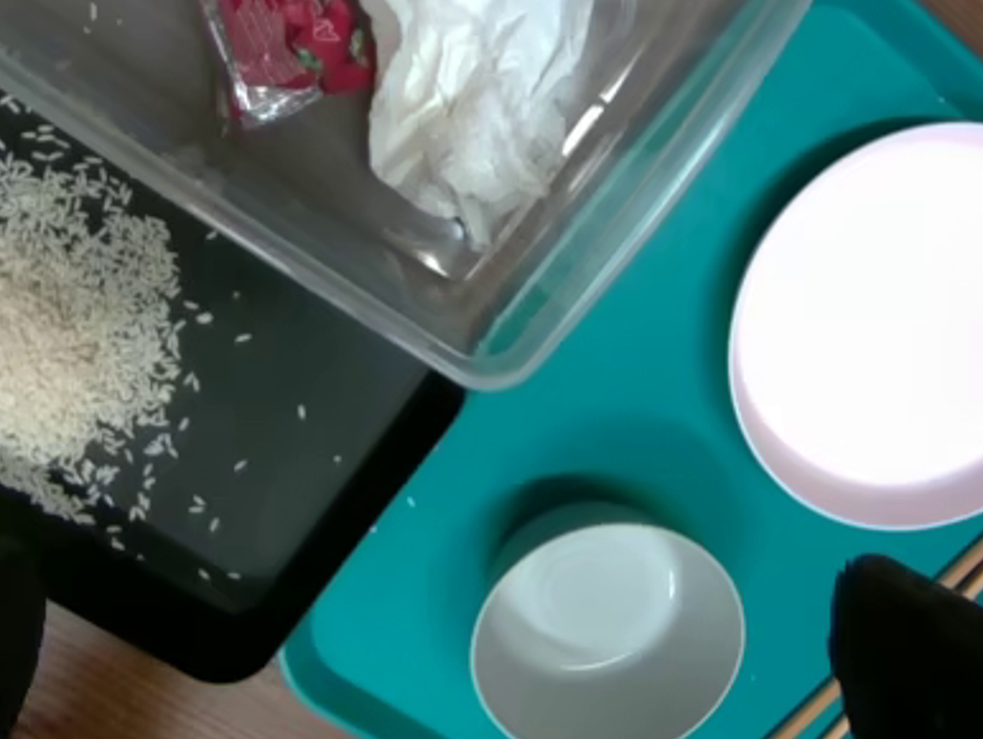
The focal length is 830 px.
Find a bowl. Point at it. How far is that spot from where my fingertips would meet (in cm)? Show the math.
Where the fingertips would meet: pixel (432, 586), depth ~ 9.5 cm
Bowl: pixel (609, 620), depth ~ 40.7 cm
Forward = object depth - fingertip depth = 40.7 - 9.5 = 31.2 cm
Right of the fingertips ~ 8.4 cm
Down from the fingertips ~ 12.7 cm
Straight-line distance = sqrt(forward**2 + right**2 + down**2) = sqrt(31.2**2 + 8.4**2 + 12.7**2) = 34.7 cm
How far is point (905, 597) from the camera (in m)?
0.082
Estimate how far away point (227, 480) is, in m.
0.381
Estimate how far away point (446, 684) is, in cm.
41.3
